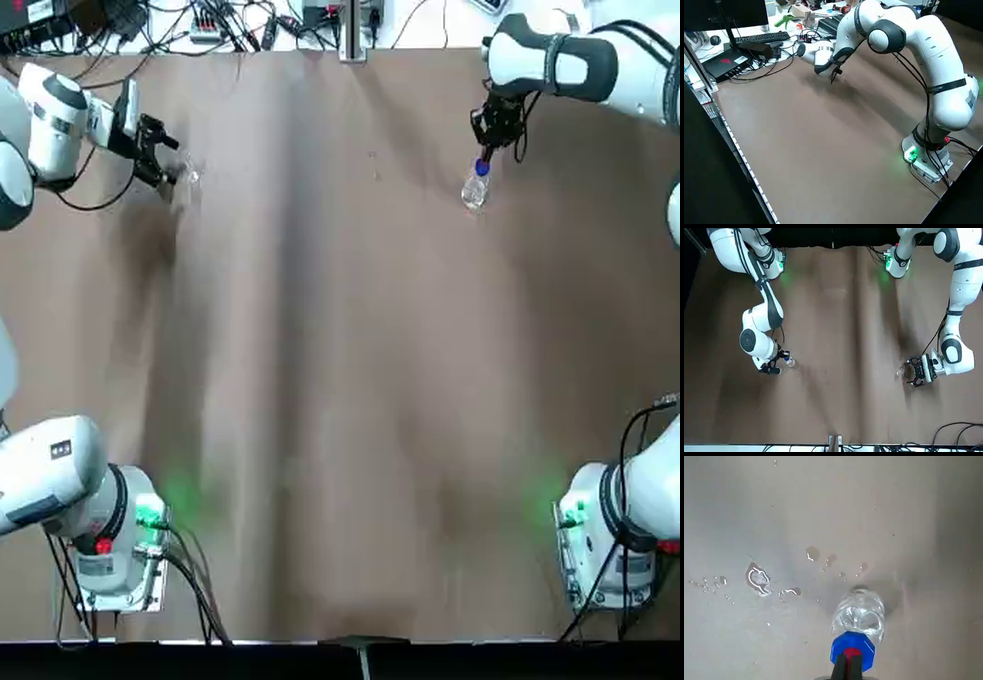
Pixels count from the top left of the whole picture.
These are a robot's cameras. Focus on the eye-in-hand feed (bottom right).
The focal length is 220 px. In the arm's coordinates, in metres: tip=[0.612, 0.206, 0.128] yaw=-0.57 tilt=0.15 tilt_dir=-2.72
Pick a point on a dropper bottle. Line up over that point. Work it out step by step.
Dropper bottle: pixel (857, 622)
Spot straight below the gripper: (858, 633)
Offset right in the image ≈ -0.002 m
Offset up in the image ≈ 0.009 m
Image right, in the arm's axes = (cos(yaw), sin(yaw)) = (cos(-0.57), sin(-0.57)) = (0.842, -0.540)
Image up, in the arm's axes = (-sin(yaw), cos(yaw)) = (0.540, 0.842)
Move = offset right × image right + offset up × image up = -0.002 × (0.842, -0.540) + 0.009 × (0.540, 0.842) = (0.003, 0.009) m
Target = tip + move = (0.612, 0.206) + (0.003, 0.009) = (0.615, 0.215) m
Distance to move = √(0.003² + 0.009²) = 0.009 m
Lined up to begin with (within 0.02 m)? 0.009 < 0.02, so yes
